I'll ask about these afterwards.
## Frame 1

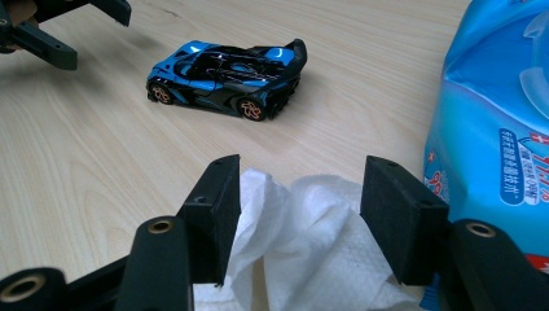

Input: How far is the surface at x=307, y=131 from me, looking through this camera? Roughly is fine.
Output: 207 millimetres.
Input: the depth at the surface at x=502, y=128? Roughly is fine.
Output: 113 millimetres.
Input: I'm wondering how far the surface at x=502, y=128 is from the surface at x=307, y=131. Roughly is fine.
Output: 117 millimetres.
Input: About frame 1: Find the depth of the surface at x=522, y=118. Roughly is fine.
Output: 114 millimetres.
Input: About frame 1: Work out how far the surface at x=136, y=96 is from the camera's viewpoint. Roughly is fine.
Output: 268 millimetres.
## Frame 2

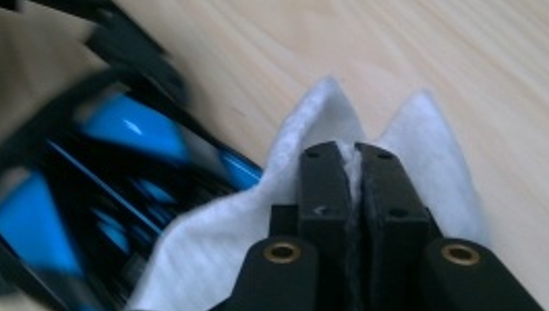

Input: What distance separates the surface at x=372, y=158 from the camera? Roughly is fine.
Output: 93 millimetres.
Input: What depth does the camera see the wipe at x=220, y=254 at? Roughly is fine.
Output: 94 millimetres.
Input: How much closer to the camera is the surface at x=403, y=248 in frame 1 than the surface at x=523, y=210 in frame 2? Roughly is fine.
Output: 62 millimetres.
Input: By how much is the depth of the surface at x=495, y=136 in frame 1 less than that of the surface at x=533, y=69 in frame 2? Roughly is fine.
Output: 49 millimetres.
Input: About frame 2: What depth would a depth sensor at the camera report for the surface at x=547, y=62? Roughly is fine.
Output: 160 millimetres.
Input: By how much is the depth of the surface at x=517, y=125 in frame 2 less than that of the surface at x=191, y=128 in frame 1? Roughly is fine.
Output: 78 millimetres.
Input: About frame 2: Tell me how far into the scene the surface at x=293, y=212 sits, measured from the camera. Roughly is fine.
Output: 86 millimetres.
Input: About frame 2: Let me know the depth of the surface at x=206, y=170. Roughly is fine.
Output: 127 millimetres.
